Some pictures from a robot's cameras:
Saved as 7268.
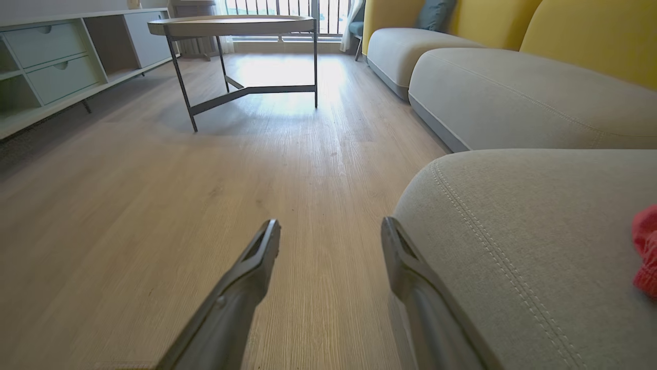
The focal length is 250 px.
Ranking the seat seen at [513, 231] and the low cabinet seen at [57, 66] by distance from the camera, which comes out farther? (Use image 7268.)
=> The low cabinet
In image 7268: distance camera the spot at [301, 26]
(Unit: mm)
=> 1104 mm
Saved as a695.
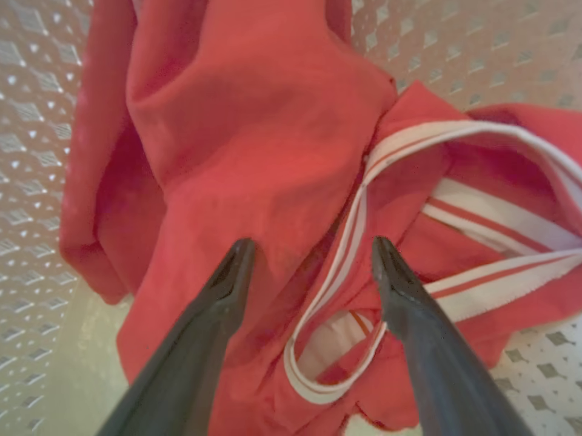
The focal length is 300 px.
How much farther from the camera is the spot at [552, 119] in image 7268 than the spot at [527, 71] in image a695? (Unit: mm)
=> 456 mm
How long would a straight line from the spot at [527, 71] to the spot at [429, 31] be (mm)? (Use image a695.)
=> 43 mm
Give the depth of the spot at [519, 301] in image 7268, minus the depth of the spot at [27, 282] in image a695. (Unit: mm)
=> 68 mm
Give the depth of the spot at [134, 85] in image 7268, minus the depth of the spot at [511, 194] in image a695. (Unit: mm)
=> 1818 mm
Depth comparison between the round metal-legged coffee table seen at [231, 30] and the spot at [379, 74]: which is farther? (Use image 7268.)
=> The spot at [379, 74]
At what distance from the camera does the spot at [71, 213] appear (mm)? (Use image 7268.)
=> 771 mm
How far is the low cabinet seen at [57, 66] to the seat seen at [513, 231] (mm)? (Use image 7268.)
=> 1746 mm
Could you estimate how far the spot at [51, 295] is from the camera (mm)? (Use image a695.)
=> 138 mm
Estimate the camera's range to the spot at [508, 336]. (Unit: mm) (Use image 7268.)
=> 189 mm
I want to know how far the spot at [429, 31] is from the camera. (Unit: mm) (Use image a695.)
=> 116 mm
